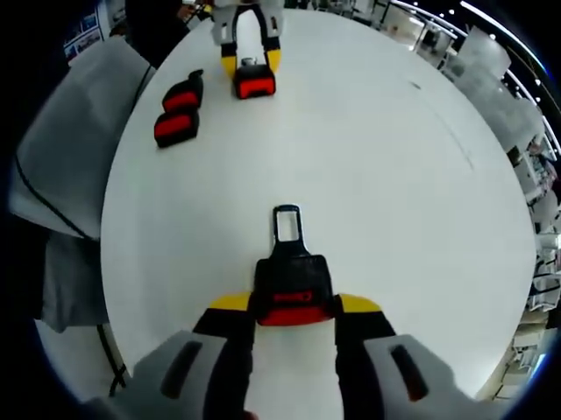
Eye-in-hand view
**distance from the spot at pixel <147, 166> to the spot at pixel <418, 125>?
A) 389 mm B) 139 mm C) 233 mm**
A)

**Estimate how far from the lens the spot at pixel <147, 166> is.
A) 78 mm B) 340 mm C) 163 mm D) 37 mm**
C)

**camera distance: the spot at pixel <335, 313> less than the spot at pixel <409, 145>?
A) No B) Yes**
B)

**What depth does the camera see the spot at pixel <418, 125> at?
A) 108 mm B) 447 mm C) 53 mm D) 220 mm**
D)

